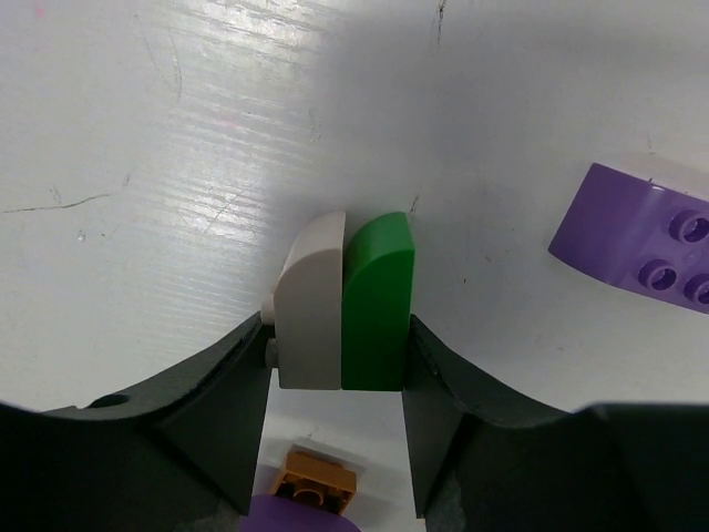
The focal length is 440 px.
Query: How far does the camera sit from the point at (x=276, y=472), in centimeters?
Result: about 19.2 cm
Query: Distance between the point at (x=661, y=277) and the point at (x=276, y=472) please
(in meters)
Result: about 0.167 m
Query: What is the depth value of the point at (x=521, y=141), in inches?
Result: about 5.2 in
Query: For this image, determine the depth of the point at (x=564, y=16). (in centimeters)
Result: about 11.7 cm
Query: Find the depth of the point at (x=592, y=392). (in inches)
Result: about 6.7 in
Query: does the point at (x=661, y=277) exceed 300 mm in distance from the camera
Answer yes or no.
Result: no
